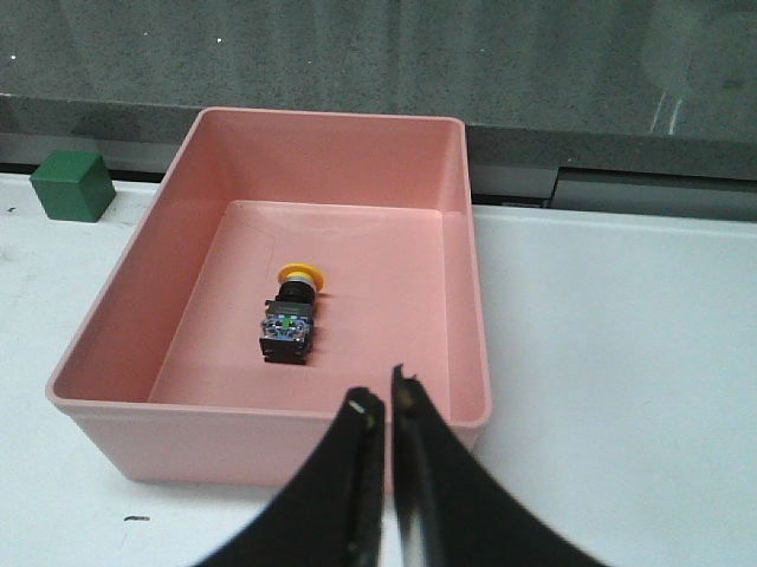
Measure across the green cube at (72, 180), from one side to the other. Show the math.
Real span ≈ 6.6 cm
Edge pixels: (71, 219), (73, 151)
Span in the image = √((73 - 71)² + (219 - 151)²) = 68 px
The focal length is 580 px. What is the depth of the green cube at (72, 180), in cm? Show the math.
Distance = focal length · real span / span in the image = 580 · 6.6 / 68 = 56.3 cm
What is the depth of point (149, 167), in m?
0.606
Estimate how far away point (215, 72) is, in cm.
60.2
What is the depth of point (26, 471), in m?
0.386
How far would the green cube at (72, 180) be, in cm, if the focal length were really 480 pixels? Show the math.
Distance = focal length · real span / span in the image = 480 · 6.6 / 68 = 46.6 cm
